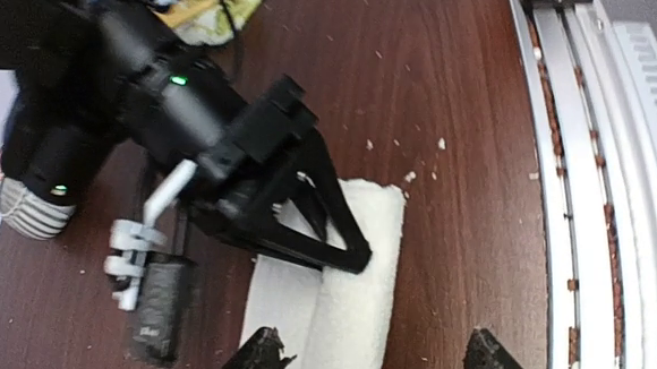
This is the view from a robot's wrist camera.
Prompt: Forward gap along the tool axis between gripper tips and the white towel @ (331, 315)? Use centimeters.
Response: 7.8

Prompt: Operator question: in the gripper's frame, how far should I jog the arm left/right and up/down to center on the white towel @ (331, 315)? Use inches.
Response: 0.9 to the left and 3.0 down

